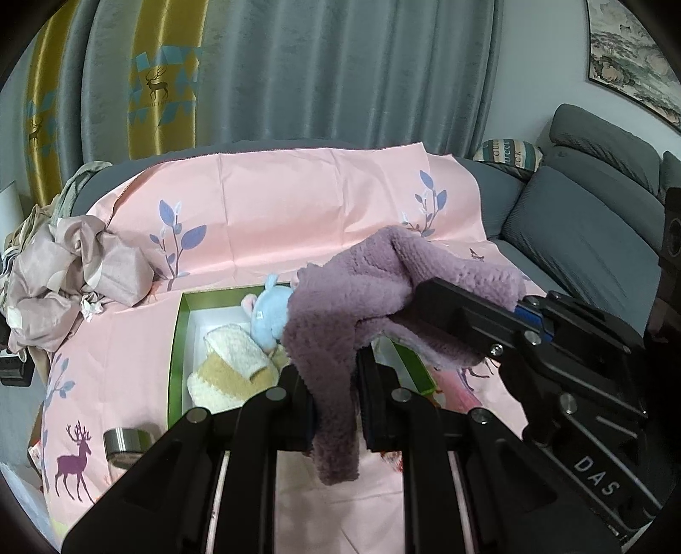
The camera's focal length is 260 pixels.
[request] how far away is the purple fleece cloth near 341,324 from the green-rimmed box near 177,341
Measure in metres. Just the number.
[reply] 0.254
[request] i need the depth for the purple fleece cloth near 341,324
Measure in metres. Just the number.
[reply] 0.087
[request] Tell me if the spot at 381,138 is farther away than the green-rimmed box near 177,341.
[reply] yes
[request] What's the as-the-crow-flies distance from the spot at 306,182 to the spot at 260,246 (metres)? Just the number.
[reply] 0.161
